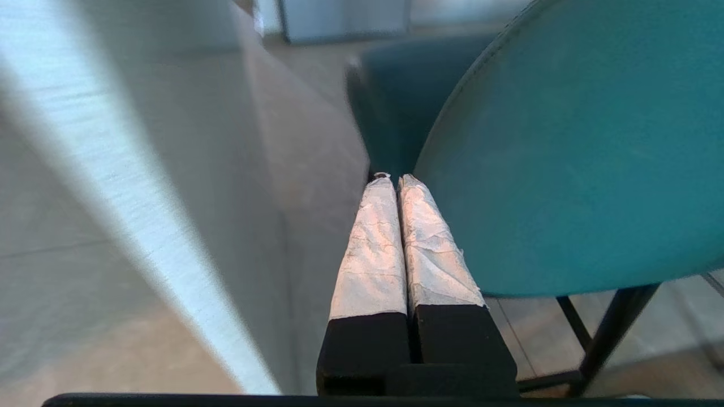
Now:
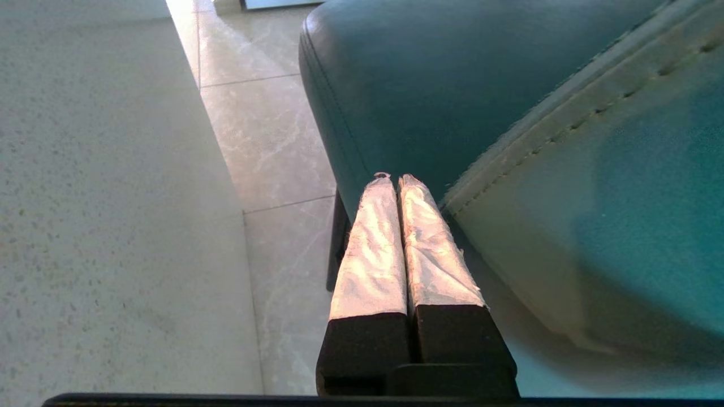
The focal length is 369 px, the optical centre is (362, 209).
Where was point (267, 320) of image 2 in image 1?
[299, 302]
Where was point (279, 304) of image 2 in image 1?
[310, 290]
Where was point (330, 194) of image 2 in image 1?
[357, 201]
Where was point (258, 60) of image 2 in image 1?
[297, 86]
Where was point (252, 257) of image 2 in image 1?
[288, 251]
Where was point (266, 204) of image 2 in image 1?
[301, 208]
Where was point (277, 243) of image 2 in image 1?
[310, 240]
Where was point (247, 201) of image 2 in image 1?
[285, 204]
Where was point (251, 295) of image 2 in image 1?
[287, 282]
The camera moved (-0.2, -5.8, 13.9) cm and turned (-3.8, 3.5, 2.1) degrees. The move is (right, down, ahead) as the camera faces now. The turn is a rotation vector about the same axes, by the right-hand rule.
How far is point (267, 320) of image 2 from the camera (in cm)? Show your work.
Match in image 1: (299, 302)
Lens distortion: small
Without the rotation = (299, 302) rotated by (3.8, -3.5, -2.1) degrees = (280, 280)
Parallax in y = 280 - 320 = -40 px
Pixels from centre = 280 - 209 = 71 px
Depth = (focal length * move down - pixels from centre * move ahead) / parallax = (369 * (-5.8) - 71 * 13.9) / (-40) = (-2140.2 - 986.9) / (-40) = -3127.1 / (-40) = 78.2 cm
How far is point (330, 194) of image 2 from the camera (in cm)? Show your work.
Match in image 1: (357, 201)
Lens distortion: small
Without the rotation = (357, 201) rotated by (3.8, -3.5, -2.1) degrees = (334, 177)
Parallax in y = 177 - 194 = -17 px
Pixels from centre = 177 - 209 = -32 px
Depth = (focal length * move down - pixels from centre * move ahead) / parallax = (369 * (-5.8) - (-32) * 13.9) / (-17) = (-2140.2 - (-444.8)) / (-17) = -1695.4 / (-17) = 99.7 cm
